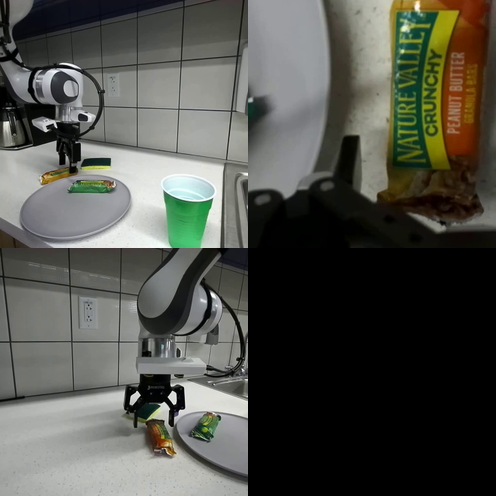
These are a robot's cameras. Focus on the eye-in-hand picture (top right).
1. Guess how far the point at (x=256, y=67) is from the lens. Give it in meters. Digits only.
0.17
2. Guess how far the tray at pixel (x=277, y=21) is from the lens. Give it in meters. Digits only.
0.16
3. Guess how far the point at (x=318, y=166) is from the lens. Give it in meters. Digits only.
0.19
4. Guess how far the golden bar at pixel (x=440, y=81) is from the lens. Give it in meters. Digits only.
0.15
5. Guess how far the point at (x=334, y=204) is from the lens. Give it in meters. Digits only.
0.10
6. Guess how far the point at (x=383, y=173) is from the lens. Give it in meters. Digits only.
0.19
